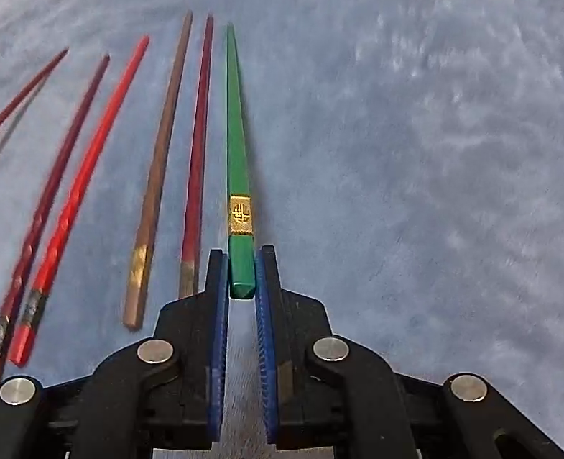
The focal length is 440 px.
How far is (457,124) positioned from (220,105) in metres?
0.137

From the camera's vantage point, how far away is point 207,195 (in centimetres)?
22.2

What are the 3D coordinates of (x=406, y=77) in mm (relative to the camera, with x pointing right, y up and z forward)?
(76, 88, 249)

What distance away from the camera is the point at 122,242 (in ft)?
0.693

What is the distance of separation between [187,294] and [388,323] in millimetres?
87

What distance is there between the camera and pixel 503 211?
0.199m

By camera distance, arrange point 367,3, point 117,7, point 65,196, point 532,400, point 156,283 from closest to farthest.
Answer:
1. point 532,400
2. point 156,283
3. point 65,196
4. point 367,3
5. point 117,7

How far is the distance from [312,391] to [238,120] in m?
0.146

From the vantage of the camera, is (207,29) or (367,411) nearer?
(367,411)

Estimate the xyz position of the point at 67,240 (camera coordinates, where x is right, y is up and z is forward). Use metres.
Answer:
(-0.111, -0.009, 0.214)

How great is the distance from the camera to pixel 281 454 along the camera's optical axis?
0.158m

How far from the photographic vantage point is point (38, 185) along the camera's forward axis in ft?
0.772

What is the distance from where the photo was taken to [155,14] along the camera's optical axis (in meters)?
0.311

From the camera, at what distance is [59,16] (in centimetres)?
33.2

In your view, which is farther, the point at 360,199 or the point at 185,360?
the point at 360,199

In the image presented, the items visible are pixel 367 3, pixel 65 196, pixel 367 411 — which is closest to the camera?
pixel 367 411

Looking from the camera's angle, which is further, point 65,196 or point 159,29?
point 159,29

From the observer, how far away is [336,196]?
0.214 m

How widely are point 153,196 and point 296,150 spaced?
7.8cm

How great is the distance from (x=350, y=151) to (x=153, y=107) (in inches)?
4.85

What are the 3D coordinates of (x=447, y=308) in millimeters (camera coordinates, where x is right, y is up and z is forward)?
(71, -36, 181)

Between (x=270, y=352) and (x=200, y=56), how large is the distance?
24.6cm

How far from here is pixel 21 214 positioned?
0.225 meters
